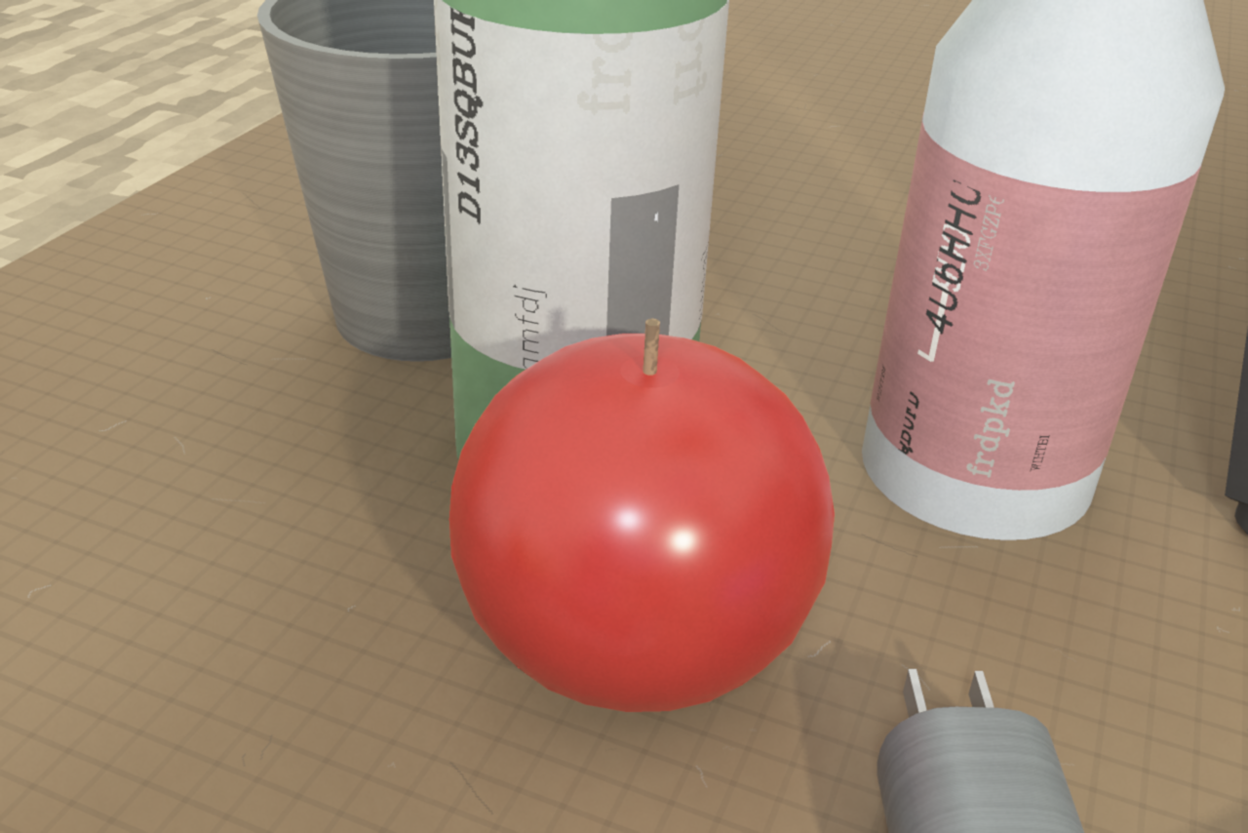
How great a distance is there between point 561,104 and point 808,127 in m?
0.284

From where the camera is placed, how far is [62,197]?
2.385 metres

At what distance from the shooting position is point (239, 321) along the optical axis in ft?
1.187

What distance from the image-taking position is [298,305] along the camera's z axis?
37.0 centimetres

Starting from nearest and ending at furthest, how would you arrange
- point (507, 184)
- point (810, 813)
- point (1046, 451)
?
point (810, 813) → point (507, 184) → point (1046, 451)

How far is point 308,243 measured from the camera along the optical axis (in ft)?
1.323

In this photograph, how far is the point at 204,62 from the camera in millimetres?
3013

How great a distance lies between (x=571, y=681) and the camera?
220 mm

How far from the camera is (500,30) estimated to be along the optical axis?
23.2 cm

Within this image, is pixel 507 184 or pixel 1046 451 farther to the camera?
pixel 1046 451

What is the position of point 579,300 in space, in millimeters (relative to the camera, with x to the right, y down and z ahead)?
(-9, -24, 261)

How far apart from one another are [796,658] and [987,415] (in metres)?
0.070

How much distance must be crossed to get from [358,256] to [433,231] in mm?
22

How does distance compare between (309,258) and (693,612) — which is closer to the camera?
(693,612)

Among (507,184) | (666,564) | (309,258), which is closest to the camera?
(666,564)

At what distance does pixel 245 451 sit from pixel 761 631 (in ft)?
0.505

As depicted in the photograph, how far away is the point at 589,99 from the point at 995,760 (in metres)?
0.139

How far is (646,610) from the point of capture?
0.681 ft

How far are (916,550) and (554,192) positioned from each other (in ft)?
0.391

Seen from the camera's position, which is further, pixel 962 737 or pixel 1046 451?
pixel 1046 451

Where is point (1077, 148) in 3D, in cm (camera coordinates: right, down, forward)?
(8.7, -5.1, 23.9)

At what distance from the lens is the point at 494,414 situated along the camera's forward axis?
8.99 inches

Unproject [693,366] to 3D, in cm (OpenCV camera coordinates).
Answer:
(1.3, -0.9, 22.6)
